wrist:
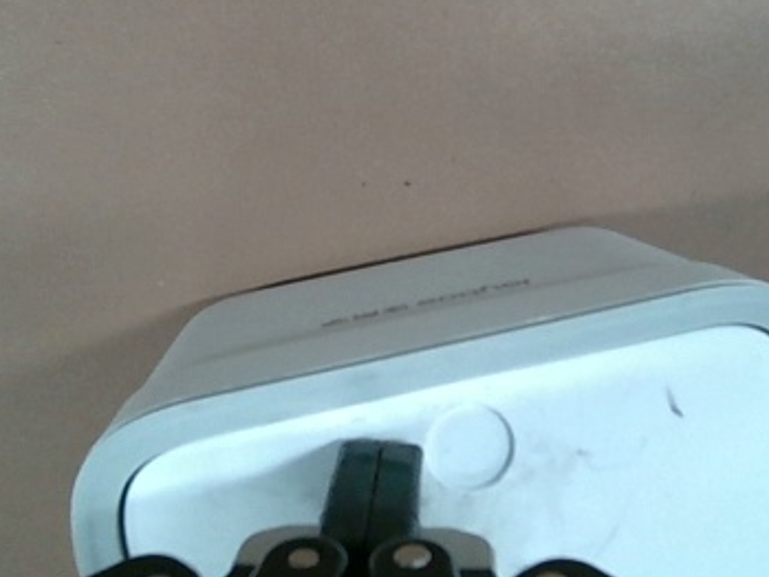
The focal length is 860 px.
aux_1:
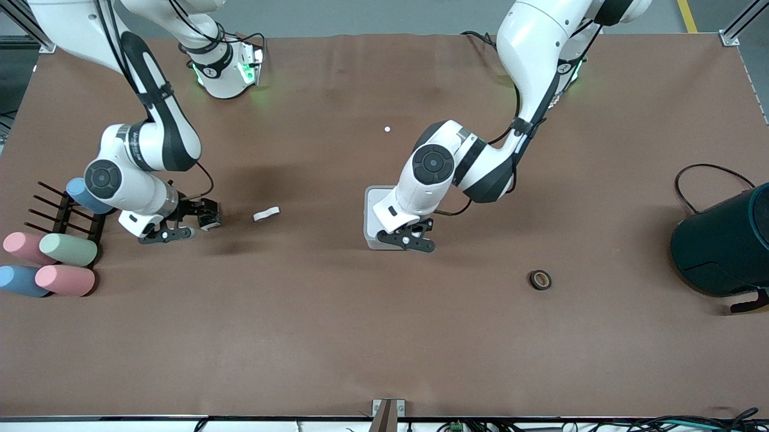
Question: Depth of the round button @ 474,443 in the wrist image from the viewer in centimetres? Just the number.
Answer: 15.5

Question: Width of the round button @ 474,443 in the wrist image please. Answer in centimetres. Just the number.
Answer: 1.6

